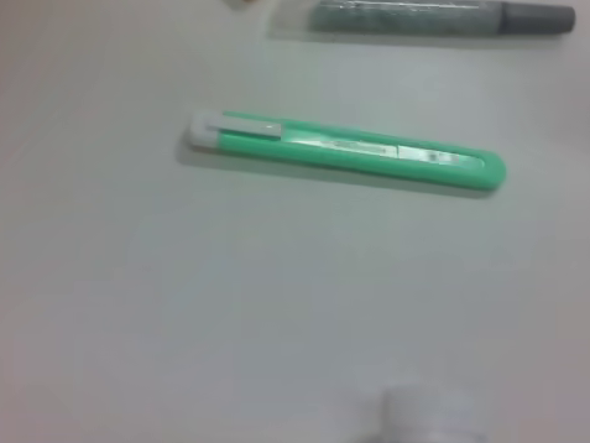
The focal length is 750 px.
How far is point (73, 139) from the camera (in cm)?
30.1
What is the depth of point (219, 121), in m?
0.293
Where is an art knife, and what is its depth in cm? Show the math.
Position in the image: (346, 149)
Opposite edges: (189, 126), (506, 173)
Apparent span = √((506 − 189)² + (173 − 126)²) = 320 px
Real span ≈ 12.6 cm
Distance from the camera = focal length × real span ÷ apparent span = 750 × 12.6 ÷ 320 = 29.5 cm
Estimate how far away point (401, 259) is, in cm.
28.9
